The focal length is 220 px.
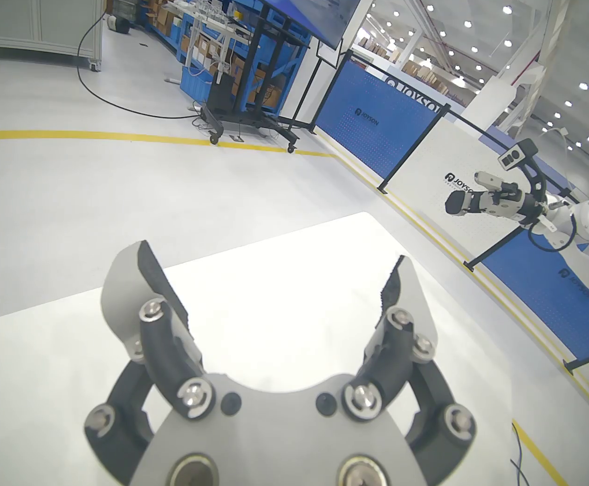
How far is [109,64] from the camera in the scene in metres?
2.136

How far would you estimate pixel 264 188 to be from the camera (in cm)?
177.8

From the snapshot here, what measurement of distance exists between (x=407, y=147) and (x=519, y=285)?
2.046 metres

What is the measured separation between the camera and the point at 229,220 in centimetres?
133.4

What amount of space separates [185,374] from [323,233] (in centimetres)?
49.7

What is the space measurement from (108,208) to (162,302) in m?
1.255

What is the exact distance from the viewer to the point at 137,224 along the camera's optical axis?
1011 millimetres

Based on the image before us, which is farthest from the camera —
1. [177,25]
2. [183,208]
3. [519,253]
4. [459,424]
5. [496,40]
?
[496,40]

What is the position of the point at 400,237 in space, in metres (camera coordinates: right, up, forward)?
(1.102, 0.053, 2.362)

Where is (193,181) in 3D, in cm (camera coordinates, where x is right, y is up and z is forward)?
(-66.1, 40.1, 142.5)

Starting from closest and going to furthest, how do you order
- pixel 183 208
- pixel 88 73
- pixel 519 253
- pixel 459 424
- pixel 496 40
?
pixel 459 424 → pixel 183 208 → pixel 88 73 → pixel 519 253 → pixel 496 40

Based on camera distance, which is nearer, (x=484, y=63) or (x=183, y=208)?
(x=183, y=208)

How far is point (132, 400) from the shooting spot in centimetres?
7.0

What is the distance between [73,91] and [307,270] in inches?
94.17

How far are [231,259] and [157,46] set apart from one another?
5.046 meters

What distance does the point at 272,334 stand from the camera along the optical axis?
1.000 feet

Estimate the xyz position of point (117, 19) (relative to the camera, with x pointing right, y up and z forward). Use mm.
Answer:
(-2635, 3371, 2882)

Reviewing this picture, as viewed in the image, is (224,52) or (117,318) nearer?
(117,318)

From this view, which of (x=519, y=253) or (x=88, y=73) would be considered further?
(x=519, y=253)

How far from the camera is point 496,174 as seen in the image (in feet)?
7.686

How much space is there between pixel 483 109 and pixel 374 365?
514.5 cm

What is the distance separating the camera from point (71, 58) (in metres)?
1.887

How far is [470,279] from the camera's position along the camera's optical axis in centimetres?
249.5
